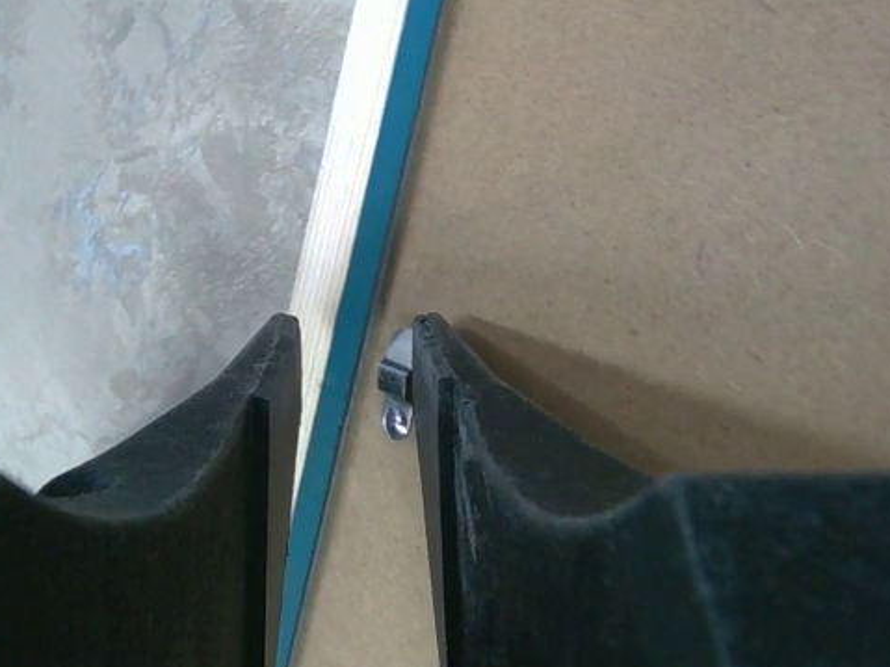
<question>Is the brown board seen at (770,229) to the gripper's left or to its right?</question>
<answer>Right</answer>
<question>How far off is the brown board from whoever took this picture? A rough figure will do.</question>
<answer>112 millimetres</answer>
